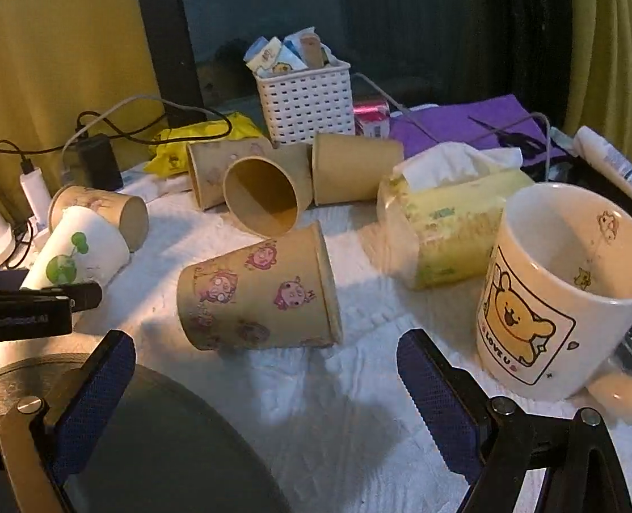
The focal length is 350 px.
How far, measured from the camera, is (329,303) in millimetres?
164

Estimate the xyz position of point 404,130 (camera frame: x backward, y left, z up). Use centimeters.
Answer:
(-36.1, -10.2, 13.7)

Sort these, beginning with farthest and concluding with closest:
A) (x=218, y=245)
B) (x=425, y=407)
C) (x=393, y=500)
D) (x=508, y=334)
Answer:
(x=218, y=245)
(x=508, y=334)
(x=393, y=500)
(x=425, y=407)

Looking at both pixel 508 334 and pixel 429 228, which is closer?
pixel 508 334

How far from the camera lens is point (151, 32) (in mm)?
335

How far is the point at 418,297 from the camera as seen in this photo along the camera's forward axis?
22.8 cm

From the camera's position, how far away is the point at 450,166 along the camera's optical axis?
229mm

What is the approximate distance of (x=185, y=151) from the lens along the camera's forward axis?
0.353 metres

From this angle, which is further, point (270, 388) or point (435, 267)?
point (435, 267)

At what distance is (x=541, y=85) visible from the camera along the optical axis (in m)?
0.678

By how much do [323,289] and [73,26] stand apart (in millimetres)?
375

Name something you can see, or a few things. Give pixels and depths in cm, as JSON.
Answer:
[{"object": "bear mug", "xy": [559, 287], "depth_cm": 11.9}, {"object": "white basket", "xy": [307, 100], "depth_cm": 34.1}, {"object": "tissue pack", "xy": [446, 213], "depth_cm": 21.1}, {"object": "round grey mat", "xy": [168, 498], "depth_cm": 12.8}]

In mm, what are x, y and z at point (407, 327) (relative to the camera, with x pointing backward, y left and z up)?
(-210, -58, -44)

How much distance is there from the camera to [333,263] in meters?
0.265

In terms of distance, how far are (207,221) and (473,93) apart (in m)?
0.892

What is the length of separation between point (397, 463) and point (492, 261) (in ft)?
0.372

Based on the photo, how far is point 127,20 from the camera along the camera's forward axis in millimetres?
274

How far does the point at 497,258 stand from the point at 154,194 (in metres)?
0.358
